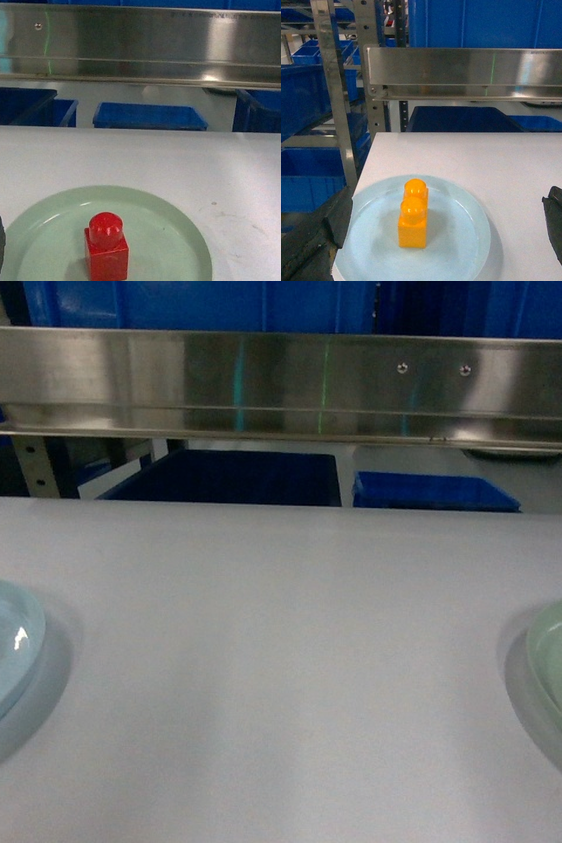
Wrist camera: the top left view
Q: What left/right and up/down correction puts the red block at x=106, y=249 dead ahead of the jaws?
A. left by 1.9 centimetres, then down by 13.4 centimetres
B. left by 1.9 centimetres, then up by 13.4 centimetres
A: A
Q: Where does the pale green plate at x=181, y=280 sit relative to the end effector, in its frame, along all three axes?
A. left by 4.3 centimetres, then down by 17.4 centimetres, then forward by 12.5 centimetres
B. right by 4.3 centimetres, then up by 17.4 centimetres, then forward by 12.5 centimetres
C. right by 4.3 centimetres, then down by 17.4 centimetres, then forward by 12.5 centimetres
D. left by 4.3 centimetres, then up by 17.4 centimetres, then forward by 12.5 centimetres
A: C
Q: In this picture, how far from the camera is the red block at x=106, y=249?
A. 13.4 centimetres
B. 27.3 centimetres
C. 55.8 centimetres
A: B
